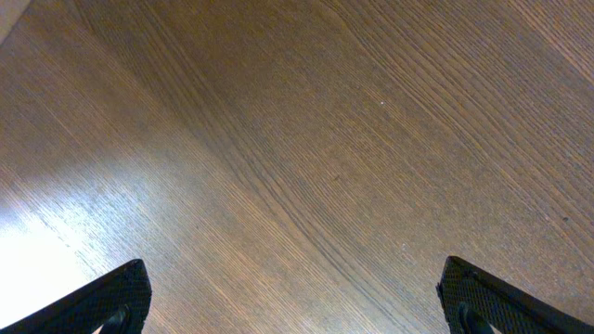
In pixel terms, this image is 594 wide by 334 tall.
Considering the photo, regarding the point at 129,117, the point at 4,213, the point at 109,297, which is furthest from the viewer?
the point at 4,213

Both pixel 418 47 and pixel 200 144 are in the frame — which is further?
pixel 200 144

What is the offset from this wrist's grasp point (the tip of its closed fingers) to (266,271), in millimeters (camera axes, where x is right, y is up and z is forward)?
(-31, -72, 211)

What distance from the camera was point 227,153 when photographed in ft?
0.990

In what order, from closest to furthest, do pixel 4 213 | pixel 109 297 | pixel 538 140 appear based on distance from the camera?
1. pixel 109 297
2. pixel 538 140
3. pixel 4 213

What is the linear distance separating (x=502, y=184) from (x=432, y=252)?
87 mm

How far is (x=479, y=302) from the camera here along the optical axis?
7.6 centimetres

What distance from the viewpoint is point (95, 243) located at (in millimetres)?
334

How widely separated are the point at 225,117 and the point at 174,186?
3.54 inches

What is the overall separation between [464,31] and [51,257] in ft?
1.615

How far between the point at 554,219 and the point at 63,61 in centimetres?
50.8

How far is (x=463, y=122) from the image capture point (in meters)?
0.267

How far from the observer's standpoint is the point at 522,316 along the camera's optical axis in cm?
6.2

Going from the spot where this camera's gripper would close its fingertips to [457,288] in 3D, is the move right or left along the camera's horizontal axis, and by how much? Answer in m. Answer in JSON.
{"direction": "right", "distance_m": 0.047}

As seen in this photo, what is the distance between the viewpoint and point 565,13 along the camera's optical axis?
251mm

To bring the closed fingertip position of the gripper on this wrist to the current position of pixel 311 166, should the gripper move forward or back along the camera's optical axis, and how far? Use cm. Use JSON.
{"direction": "forward", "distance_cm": 19.5}

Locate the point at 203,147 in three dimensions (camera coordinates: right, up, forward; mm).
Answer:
(-96, 21, 305)

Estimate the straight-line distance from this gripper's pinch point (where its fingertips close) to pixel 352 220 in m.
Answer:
0.201

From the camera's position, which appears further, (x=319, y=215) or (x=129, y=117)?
(x=129, y=117)

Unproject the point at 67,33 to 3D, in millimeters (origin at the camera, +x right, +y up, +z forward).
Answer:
(-246, 143, 318)

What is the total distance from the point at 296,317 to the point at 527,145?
27.0 cm

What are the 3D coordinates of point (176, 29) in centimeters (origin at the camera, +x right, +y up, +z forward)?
(-12.2, 13.9, 29.9)

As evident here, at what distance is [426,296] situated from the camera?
284 millimetres

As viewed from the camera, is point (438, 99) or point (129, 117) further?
point (129, 117)

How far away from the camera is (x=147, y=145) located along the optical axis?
1.031 ft

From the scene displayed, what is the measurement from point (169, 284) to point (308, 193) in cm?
18.3

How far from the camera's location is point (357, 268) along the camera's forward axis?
11.48 inches
